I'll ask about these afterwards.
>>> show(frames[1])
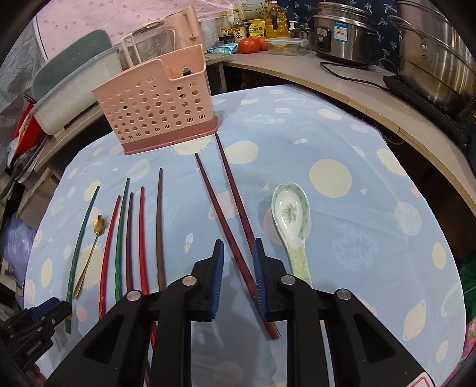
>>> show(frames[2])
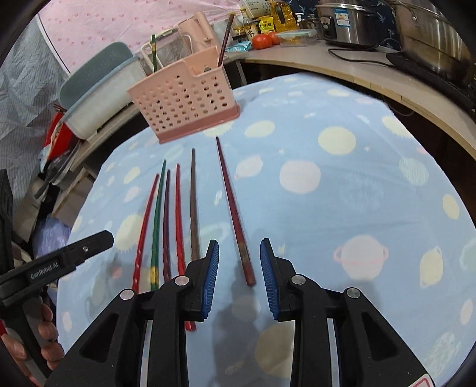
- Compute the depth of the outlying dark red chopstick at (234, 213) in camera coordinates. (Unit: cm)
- ~19 cm
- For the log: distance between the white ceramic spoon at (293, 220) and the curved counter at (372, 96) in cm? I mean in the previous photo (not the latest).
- ~37 cm
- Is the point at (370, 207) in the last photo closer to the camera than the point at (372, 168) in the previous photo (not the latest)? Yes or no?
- Yes
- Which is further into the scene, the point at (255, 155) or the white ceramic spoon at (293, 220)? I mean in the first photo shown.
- The point at (255, 155)
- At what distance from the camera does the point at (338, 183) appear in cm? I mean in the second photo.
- ~18 cm
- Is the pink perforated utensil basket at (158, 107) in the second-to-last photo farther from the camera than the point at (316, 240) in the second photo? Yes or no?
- Yes
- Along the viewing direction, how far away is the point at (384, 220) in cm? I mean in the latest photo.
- ~14 cm
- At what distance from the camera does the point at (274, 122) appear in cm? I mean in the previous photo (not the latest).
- ~28 cm
